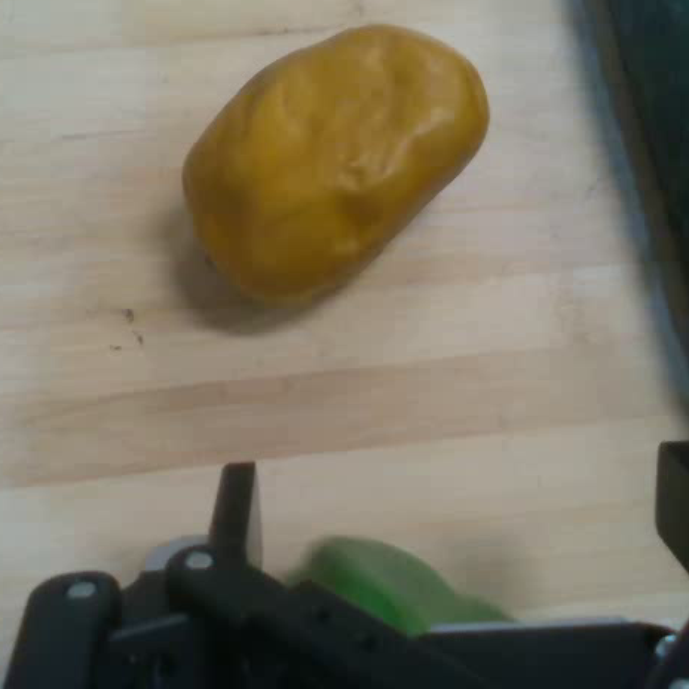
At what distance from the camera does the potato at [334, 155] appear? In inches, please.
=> Approximately 9.1 inches.
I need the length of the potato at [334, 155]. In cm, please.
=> Around 8.7 centimeters long.
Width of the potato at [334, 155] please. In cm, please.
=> Around 5.8 centimeters, I'd say.
